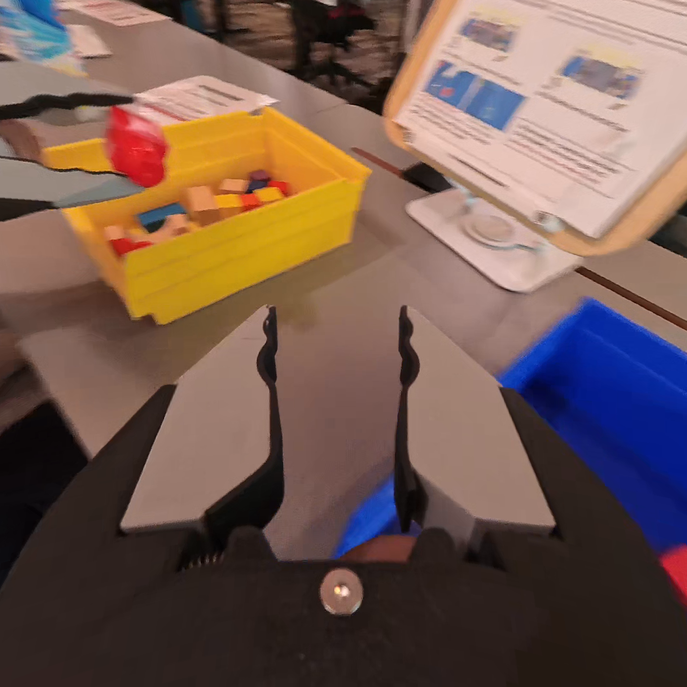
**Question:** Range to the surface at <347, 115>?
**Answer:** About 31.0 in.

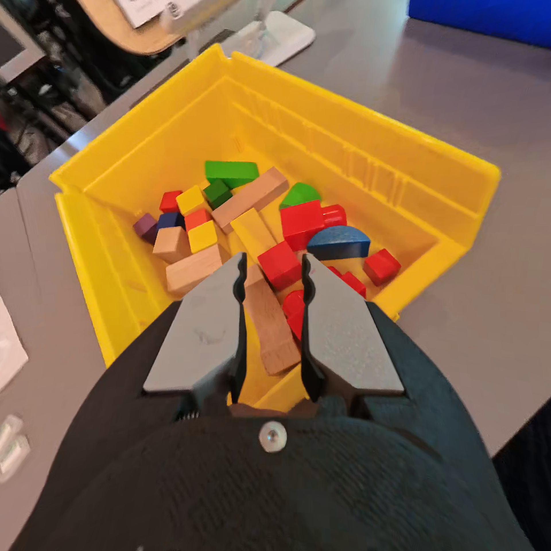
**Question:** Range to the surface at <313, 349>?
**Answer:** About 2.9 in.

